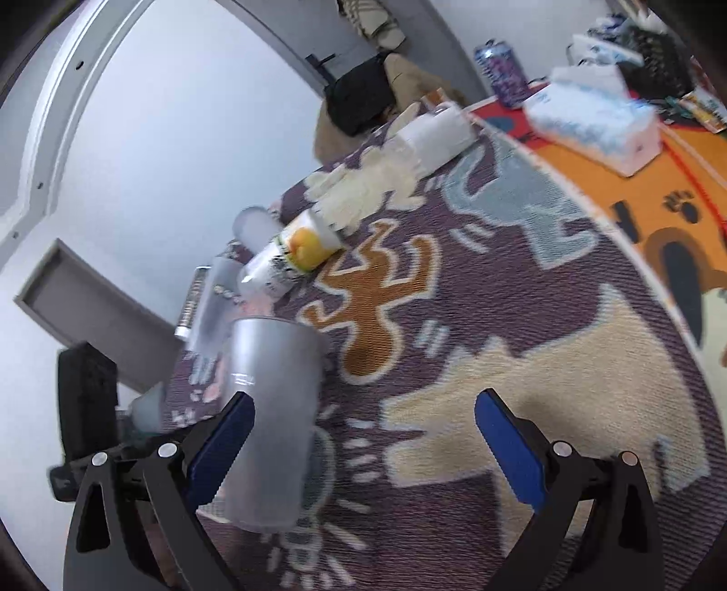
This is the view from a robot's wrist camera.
(1) Is pixel (158, 269) farther from the camera than pixel (557, 133), or is it the other way around?
Solution: pixel (158, 269)
(2) camera to pixel (380, 132) distance pls
Solution: 40.5cm
(3) What's the depth of pixel (431, 367) in this frame?
Solution: 17.7cm
(4) Quick one: pixel (440, 95) or pixel (420, 303), which is farther out from the camera?
Solution: pixel (440, 95)
